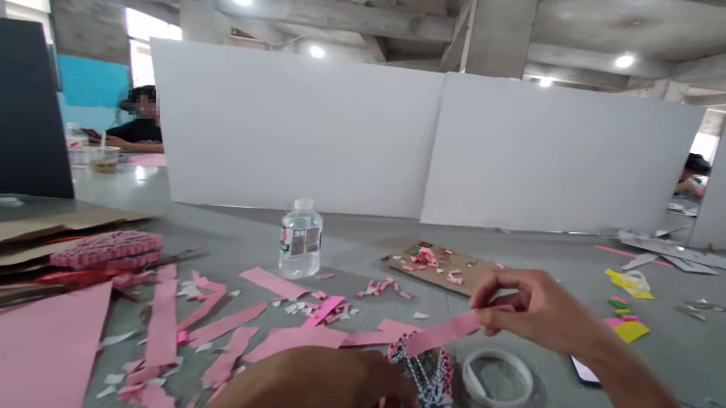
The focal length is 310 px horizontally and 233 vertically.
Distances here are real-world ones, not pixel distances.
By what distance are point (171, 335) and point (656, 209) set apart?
52.26 inches

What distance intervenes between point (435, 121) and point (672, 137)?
768 mm

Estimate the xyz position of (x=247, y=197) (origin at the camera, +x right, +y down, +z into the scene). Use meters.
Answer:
(-0.351, -0.039, 1.170)

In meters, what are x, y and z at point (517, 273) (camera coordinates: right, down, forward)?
(0.145, 0.087, 0.278)

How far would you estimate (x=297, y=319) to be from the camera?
581 mm

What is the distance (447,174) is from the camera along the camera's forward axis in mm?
899

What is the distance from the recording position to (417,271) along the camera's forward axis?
706 mm

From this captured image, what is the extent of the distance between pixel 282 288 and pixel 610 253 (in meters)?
0.87

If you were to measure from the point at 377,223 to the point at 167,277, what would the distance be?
0.50m

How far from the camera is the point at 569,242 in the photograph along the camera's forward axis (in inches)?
34.33

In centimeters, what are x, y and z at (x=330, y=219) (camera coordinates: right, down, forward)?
(-8.8, 5.9, 108.1)

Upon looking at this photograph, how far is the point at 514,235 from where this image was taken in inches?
36.89

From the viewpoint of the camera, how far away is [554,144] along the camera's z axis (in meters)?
0.79

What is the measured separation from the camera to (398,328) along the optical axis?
1.770 ft

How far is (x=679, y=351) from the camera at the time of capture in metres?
0.45

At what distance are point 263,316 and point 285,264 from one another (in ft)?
0.47

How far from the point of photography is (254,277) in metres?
0.73

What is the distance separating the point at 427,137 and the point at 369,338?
63.6 cm
